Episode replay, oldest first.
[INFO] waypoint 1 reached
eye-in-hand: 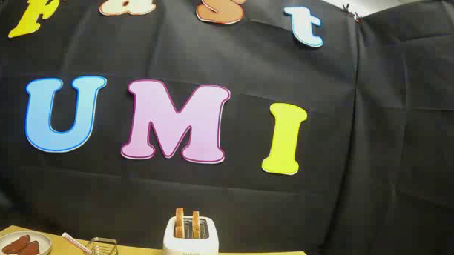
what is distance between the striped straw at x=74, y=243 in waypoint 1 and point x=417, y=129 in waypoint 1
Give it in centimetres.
about 119.9 cm

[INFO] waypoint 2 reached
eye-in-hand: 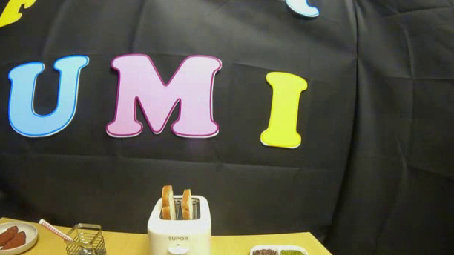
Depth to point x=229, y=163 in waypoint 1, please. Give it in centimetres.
about 81.3 cm

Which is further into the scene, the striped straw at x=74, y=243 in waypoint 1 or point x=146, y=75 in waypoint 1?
point x=146, y=75 in waypoint 1

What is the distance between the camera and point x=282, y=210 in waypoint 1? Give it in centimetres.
about 84.0 cm

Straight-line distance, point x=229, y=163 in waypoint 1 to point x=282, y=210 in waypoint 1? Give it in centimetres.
about 29.2 cm

